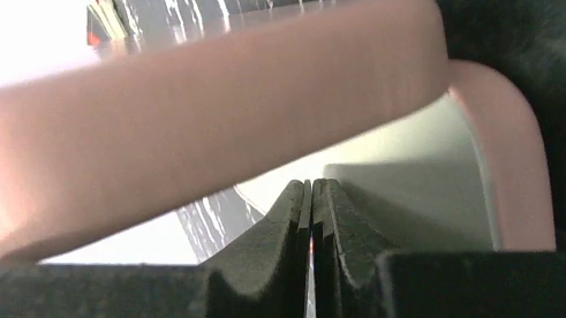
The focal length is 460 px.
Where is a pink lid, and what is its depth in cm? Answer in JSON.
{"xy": [185, 118], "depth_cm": 6.4}
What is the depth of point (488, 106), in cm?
7.7
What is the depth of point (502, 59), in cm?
8.0
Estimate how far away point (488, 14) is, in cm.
7.9
